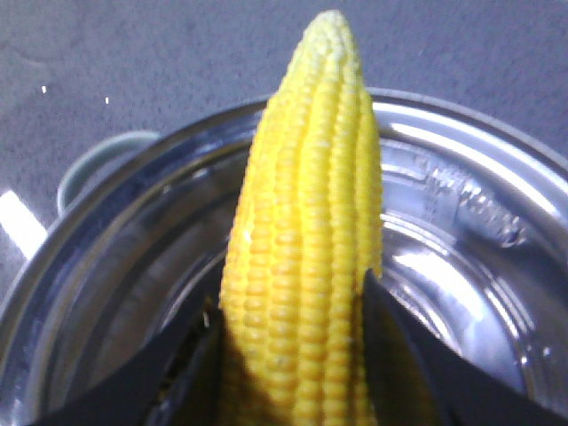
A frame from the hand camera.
Q1. Range to the corn?
A1. The corn sits about 10.2 cm away.

Q2. How far above or below the gripper's pointing line does the corn sit in the in-hand camera?
A2. Approximately 2.6 cm up.

